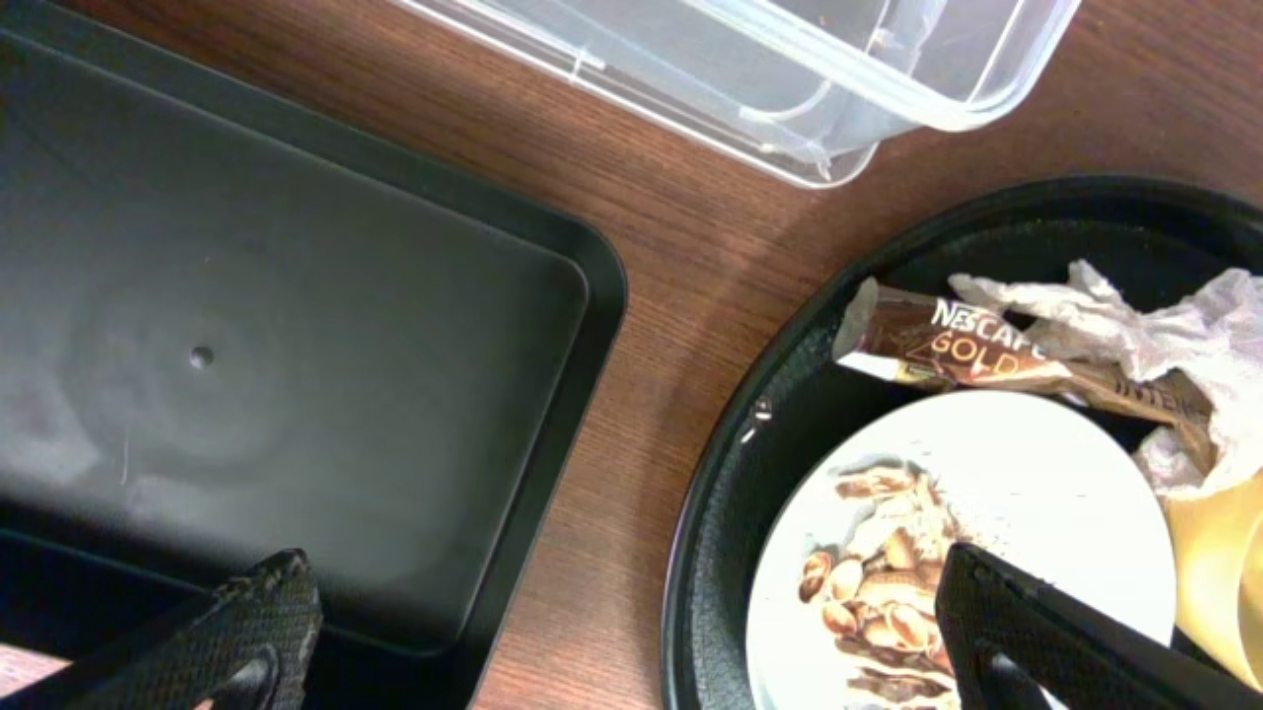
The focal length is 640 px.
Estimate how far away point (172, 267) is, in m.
0.23
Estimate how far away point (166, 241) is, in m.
0.23
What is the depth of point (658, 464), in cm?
26.2
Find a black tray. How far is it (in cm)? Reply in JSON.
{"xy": [308, 322], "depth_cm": 23.8}
